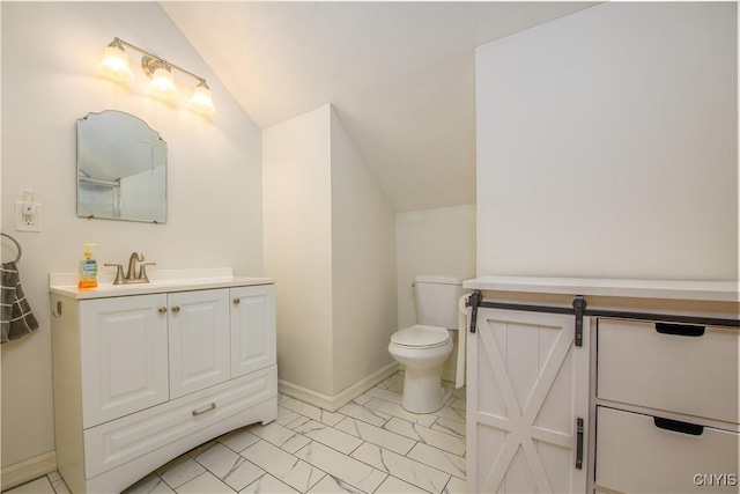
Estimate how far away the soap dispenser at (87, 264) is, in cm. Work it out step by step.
Endpoints: (87, 243), (87, 289)
Physical size ≈ 20.7 cm
Apparent size = 289 − 243 = 46 px
Focal length ≈ 300 px
Depth = focal length × physical size / apparent size = 300 × 20.7 / 46 = 135.0 cm
